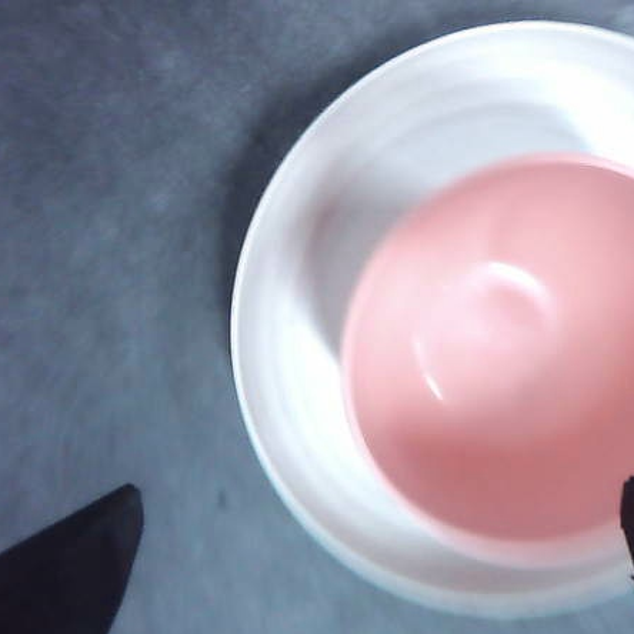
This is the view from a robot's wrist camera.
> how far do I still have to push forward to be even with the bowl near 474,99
Approx. 130mm.
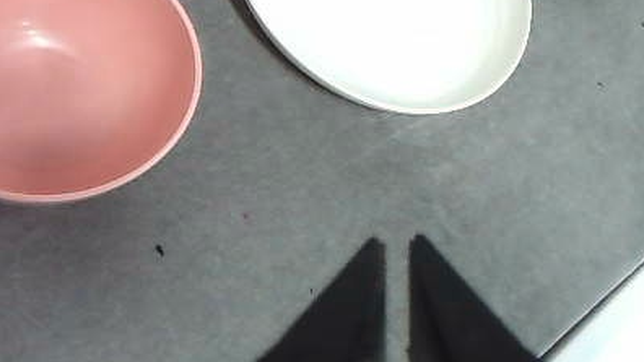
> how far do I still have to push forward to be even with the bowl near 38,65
Approx. 222mm.
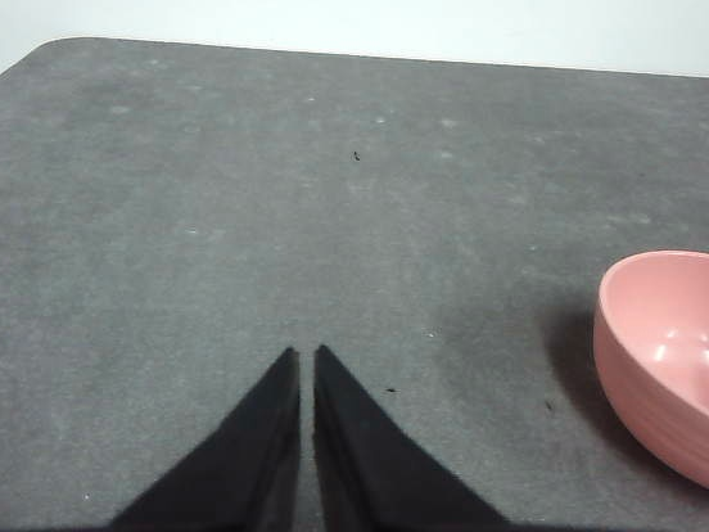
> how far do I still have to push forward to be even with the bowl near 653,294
Approx. 150mm.
